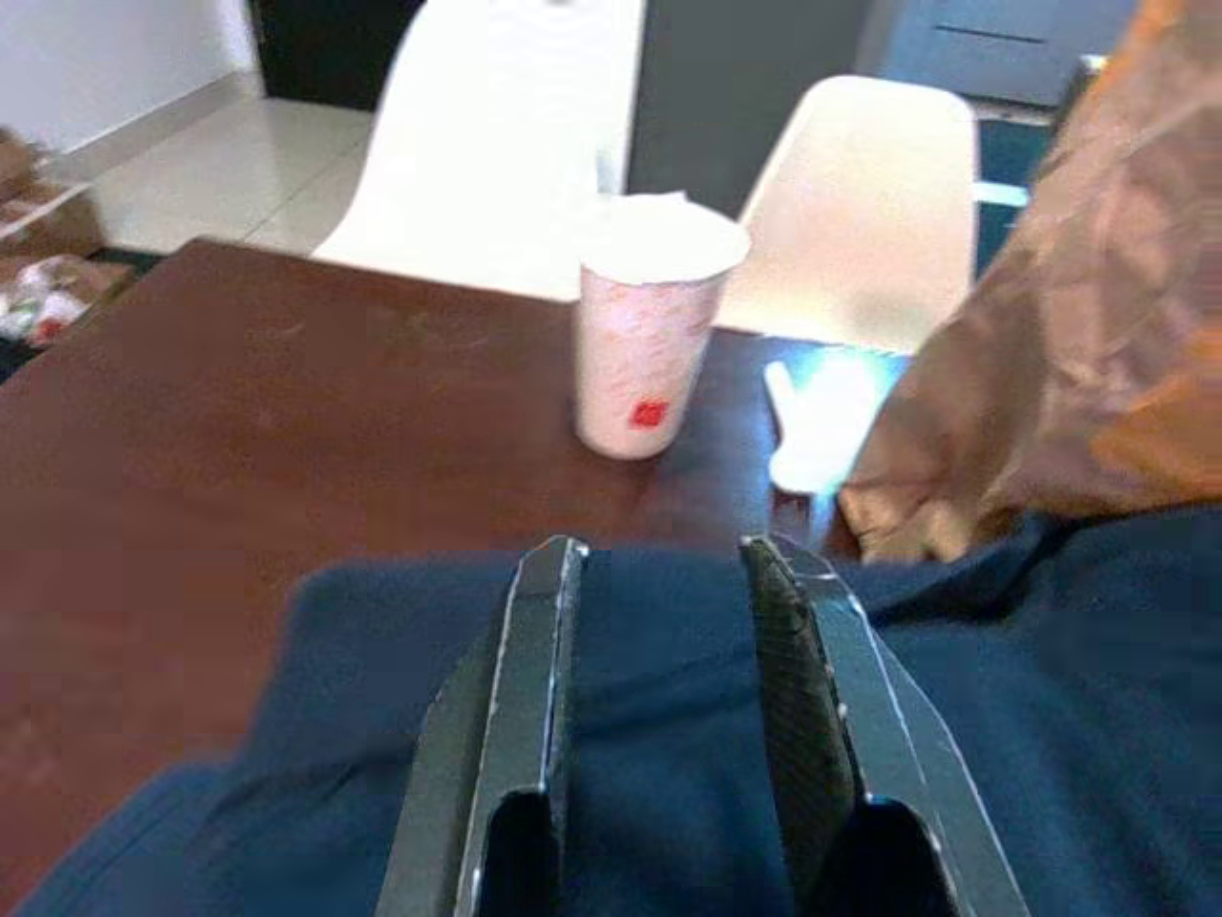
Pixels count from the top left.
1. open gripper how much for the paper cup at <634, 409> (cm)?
6.2
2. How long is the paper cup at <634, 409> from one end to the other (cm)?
13.1
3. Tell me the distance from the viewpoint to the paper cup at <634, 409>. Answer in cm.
38.0
